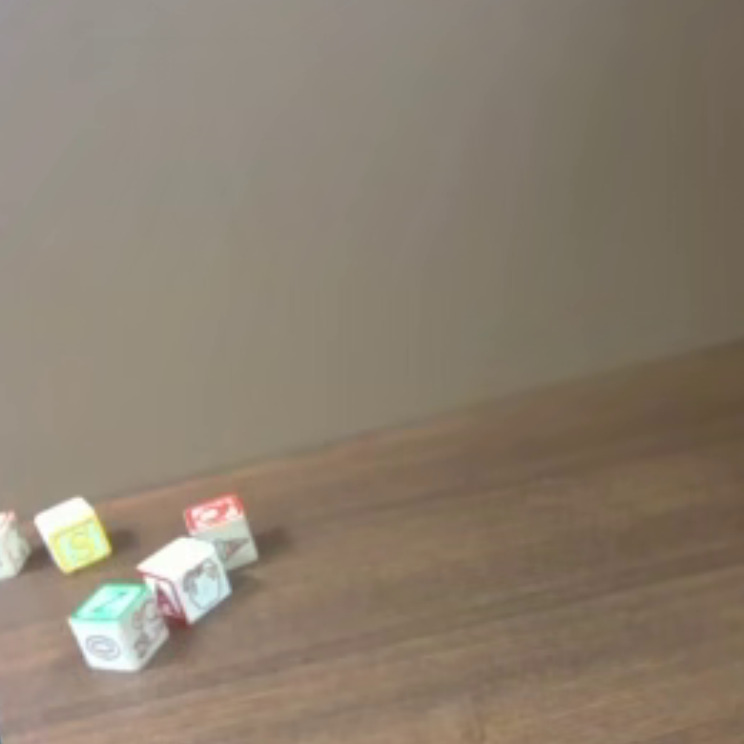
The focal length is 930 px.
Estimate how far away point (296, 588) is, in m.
0.48
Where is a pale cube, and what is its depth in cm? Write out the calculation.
Pixel: (121, 630)
Edges: (98, 591), (139, 667)
Size in the image = sqrt((139 - 98)^2 + (667 - 591)^2) = 86 px
True size: about 4.1 cm
Distance = focal length * true size / size in the image = 930 * 4.1 / 86 = 44.3 cm
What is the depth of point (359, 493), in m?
0.56
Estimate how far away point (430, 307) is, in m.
0.61
